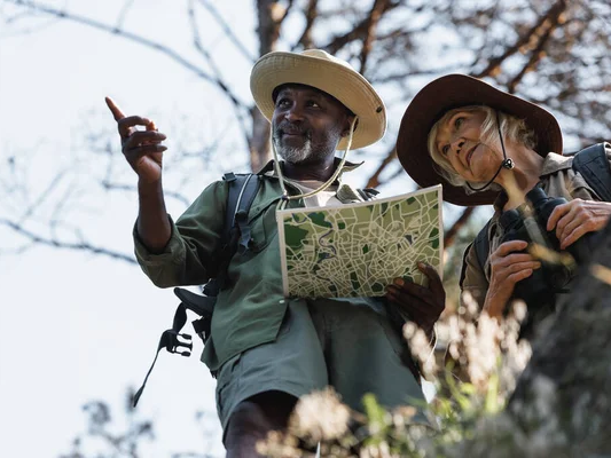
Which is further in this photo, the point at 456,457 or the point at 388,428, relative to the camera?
the point at 388,428

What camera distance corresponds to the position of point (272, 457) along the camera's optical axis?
3.07 meters

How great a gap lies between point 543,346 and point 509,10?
8236 millimetres

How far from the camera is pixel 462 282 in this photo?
4335 millimetres

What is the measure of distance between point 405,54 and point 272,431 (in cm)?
741

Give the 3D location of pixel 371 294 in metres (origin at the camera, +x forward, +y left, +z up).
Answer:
(3.79, -0.24, -0.24)

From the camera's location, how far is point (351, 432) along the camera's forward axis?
344 cm

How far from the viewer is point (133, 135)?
3713 millimetres

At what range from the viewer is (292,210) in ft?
11.7

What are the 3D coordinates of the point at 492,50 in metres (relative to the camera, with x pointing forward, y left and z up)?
(9.58, -1.72, 1.64)

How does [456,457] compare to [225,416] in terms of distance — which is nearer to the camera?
[456,457]

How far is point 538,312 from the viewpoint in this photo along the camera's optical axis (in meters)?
3.81

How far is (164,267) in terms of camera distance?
3807 millimetres

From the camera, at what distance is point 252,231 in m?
4.10

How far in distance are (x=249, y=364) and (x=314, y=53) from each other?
1758 mm

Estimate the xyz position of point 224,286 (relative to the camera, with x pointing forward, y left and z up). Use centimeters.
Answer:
(398, 31, -22)

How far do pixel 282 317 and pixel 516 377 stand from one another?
1313 mm

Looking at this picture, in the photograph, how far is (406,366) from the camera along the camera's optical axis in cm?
371

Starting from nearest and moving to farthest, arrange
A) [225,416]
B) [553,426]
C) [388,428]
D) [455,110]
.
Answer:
[553,426]
[388,428]
[225,416]
[455,110]

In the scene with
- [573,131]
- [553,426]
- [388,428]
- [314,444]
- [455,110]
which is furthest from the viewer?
[573,131]

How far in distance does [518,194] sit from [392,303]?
2.20ft

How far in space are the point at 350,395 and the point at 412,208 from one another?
2.24 feet
